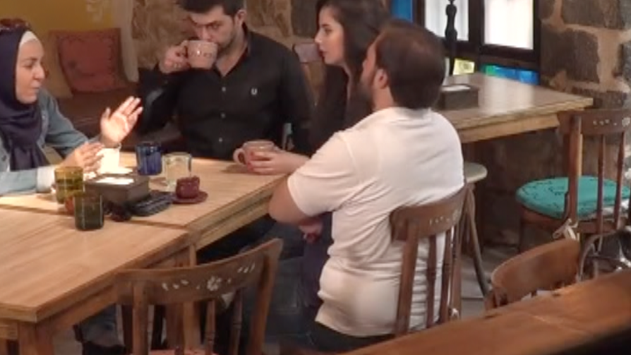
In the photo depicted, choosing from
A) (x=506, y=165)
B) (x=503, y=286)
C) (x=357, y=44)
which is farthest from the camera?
(x=506, y=165)

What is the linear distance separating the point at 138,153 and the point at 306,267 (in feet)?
1.85

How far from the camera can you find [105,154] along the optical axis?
3721 millimetres

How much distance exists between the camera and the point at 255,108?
4373 mm

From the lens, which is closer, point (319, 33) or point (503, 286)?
point (503, 286)

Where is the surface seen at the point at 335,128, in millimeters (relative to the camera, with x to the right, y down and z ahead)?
(58, -144, 4156)

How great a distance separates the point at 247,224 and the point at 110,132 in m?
0.48

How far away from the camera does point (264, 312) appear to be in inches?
118

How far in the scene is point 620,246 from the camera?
2.09 meters

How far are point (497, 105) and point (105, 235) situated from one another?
70.8 inches

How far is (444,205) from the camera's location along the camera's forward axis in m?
3.17

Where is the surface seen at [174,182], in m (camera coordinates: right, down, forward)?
(-0.37, 0.01, 3.72)

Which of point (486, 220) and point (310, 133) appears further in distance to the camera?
point (486, 220)

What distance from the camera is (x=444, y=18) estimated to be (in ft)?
18.0

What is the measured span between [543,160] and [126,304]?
2603 millimetres

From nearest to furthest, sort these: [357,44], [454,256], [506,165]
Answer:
1. [454,256]
2. [357,44]
3. [506,165]

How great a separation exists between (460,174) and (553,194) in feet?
3.78

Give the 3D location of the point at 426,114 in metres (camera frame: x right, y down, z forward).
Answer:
(0.26, -0.15, 3.32)

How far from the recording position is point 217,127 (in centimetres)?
439

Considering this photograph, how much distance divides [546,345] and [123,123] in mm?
2368

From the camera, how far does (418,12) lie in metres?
5.61

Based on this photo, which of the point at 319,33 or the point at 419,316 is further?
the point at 319,33

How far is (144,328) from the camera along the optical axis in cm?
267
